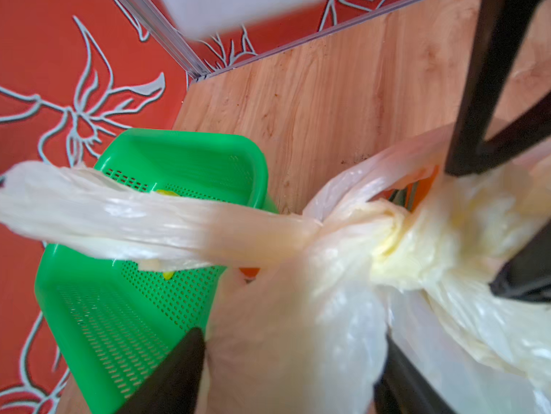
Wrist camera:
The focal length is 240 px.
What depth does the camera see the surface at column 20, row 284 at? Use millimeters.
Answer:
Roughly 397 millimeters.
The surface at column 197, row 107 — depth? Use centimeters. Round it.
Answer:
Its depth is about 53 centimeters.
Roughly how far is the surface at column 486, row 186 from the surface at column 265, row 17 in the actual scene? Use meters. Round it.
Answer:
I'd say 0.54 meters.
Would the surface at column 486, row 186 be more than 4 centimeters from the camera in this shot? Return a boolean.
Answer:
true
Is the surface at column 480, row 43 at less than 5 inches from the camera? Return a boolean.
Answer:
true
